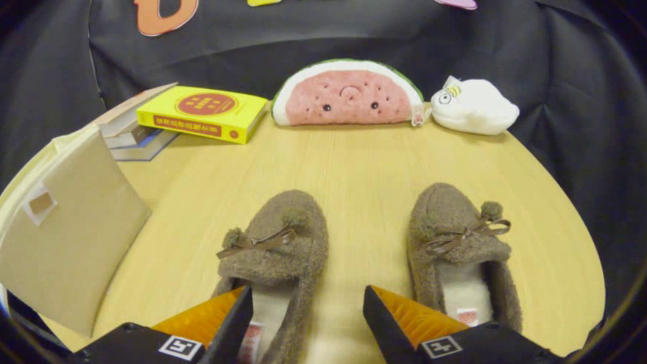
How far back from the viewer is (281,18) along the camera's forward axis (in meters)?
0.541

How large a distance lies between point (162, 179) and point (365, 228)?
35.6cm

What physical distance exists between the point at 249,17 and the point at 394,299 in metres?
0.829

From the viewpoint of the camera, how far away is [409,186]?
1.058ft

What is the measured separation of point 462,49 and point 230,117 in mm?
752

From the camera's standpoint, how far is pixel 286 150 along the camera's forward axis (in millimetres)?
409

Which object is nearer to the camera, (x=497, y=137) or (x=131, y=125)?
(x=131, y=125)

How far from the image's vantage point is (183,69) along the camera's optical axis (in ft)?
2.070

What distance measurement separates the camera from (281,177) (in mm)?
345

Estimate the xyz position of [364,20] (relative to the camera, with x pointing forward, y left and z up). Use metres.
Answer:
(0.537, -0.128, 0.556)

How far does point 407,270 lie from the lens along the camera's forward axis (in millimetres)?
215

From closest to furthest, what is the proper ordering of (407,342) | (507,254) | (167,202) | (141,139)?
(407,342) < (507,254) < (167,202) < (141,139)

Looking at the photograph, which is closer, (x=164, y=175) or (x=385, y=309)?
(x=385, y=309)

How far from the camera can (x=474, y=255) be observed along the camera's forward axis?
0.488 feet

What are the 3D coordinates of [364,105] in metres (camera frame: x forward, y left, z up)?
(0.427, -0.079, 0.167)

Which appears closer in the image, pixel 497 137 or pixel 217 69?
pixel 497 137

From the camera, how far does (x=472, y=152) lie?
1.288 feet

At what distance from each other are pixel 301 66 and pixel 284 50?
0.270 ft

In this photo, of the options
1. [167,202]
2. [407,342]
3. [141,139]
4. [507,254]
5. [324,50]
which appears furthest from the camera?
[324,50]

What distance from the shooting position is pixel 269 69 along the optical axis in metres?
0.659

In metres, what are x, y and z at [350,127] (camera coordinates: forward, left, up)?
(0.470, -0.057, 0.127)

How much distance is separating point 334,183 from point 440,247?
0.620 ft

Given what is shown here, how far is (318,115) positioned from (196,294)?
399mm
